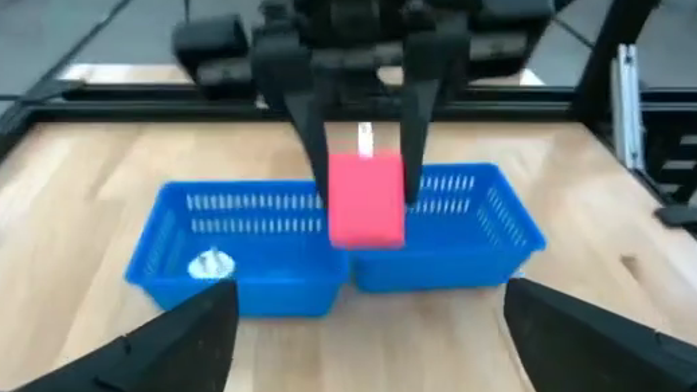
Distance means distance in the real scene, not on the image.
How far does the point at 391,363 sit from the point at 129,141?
0.40 metres

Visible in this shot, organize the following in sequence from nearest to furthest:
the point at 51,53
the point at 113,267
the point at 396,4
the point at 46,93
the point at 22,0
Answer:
the point at 396,4 < the point at 113,267 < the point at 46,93 < the point at 51,53 < the point at 22,0

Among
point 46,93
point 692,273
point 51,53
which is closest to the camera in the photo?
point 692,273

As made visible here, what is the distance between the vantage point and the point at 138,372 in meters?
0.06

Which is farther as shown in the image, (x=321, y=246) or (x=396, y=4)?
(x=321, y=246)

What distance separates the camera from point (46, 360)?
28.9 cm

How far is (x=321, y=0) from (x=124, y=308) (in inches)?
10.59

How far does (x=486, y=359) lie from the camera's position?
31.5cm

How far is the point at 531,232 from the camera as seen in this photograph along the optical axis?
0.34 m

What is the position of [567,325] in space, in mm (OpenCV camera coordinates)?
(42, 25, 83)

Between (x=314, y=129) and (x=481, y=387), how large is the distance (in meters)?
0.22

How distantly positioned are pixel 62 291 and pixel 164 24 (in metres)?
3.31

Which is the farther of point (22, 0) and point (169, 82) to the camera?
point (22, 0)

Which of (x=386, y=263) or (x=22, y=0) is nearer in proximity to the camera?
(x=386, y=263)

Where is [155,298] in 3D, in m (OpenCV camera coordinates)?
(-0.135, 0.072, 0.294)

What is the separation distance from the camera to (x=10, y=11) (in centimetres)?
323.6

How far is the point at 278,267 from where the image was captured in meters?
0.37

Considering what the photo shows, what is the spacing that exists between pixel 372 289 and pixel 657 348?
0.940 feet

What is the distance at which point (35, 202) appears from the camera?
0.42 metres

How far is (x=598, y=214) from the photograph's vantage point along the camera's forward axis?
0.45 meters

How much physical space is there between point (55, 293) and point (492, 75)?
35.8 centimetres

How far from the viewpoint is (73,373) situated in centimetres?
6.0

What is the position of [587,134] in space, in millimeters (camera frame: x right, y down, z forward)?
(311, -79, 583)
